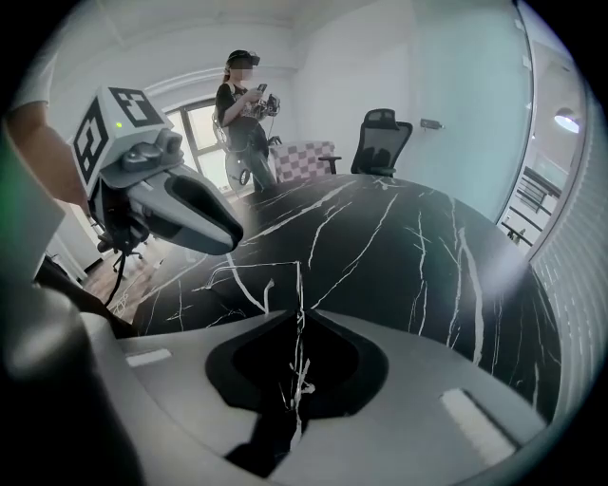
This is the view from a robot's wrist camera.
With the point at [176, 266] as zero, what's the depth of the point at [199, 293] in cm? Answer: about -4.6cm
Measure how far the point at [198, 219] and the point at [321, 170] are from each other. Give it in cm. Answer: about 154.5cm
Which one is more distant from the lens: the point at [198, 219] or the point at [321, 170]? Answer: the point at [321, 170]
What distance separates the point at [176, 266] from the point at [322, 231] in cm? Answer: about 28.1cm
